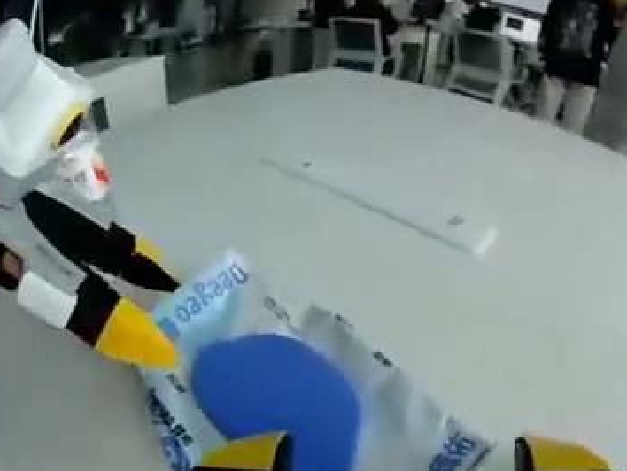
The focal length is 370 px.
In this photo, of the spot at <137, 105> and the spot at <229, 268>, the more distant one is the spot at <137, 105>.
The depth of the spot at <606, 294> is 0.25 m.
In the depth comparison of the spot at <514, 289> and the spot at <172, 64>, the closer one is the spot at <514, 289>.
In this image, the depth of the spot at <215, 80> is roughly 4.31 m.
The vector from the spot at <215, 80> to the spot at <165, 38> has a length of 0.91 m.
Measured from the camera, the spot at <165, 38> is 3.95 m away.
